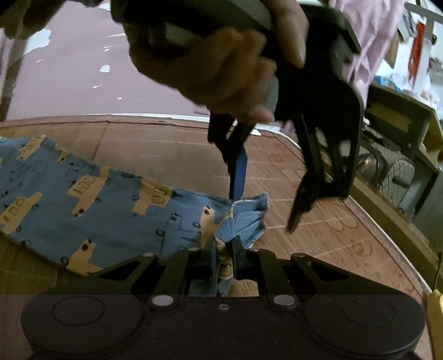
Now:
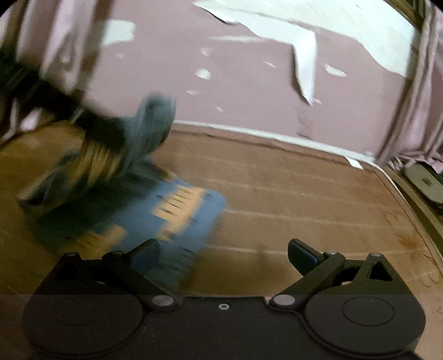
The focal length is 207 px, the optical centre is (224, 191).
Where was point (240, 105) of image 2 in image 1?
[138, 92]
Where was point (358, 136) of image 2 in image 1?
hidden
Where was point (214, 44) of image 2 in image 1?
[115, 41]
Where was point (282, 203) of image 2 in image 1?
[159, 163]
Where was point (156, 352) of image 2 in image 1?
on the gripper
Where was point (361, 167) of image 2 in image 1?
[260, 134]
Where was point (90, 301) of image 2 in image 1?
on the gripper
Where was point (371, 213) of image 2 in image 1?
[262, 168]
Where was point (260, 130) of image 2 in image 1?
[157, 113]
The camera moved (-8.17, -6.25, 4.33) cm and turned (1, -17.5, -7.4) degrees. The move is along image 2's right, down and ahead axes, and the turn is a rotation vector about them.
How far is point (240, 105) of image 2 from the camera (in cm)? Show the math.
In image 1: (138, 92)
Lens distortion: too large to triangulate
Depth by eye ≈ 47.0 cm
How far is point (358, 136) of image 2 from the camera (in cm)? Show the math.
In image 1: hidden, so can't triangulate
Depth by eye ≈ 50.7 cm
